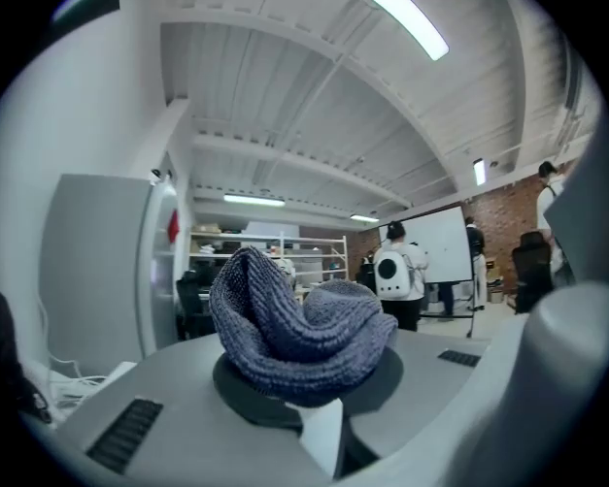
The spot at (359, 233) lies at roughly 208.2in from the camera.
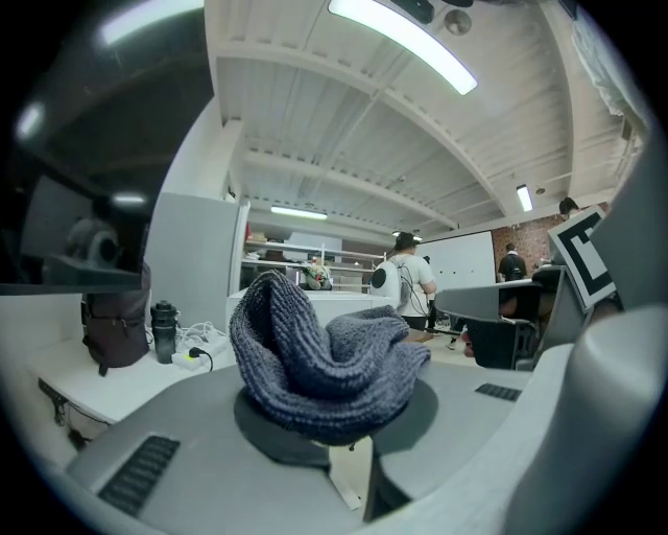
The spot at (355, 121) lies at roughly 52.1in from the camera.
